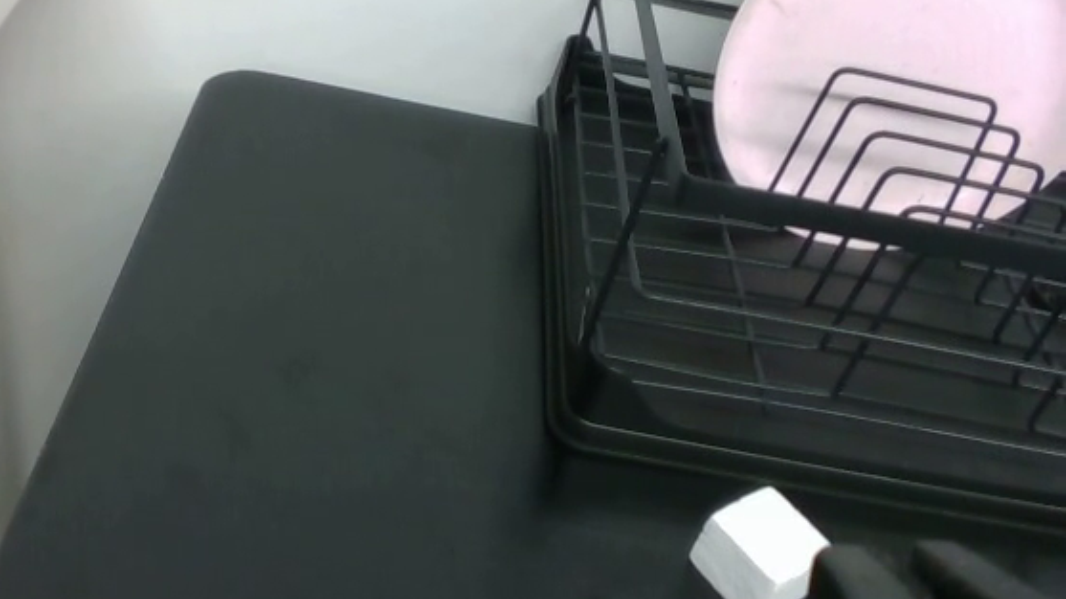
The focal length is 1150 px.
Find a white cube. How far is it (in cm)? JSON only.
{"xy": [760, 552], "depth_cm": 42.1}
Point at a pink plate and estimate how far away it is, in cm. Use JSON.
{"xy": [885, 54], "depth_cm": 61.3}
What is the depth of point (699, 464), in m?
0.483
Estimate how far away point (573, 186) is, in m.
0.606
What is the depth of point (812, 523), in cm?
47.6
